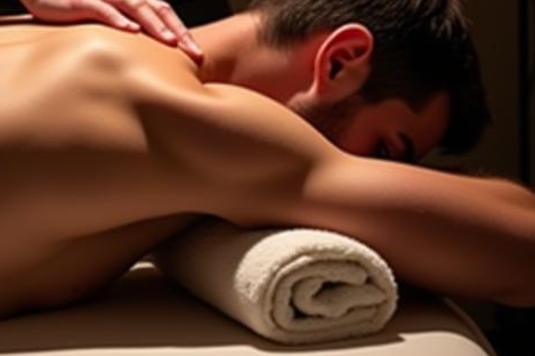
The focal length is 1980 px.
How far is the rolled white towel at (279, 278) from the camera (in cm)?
181.0
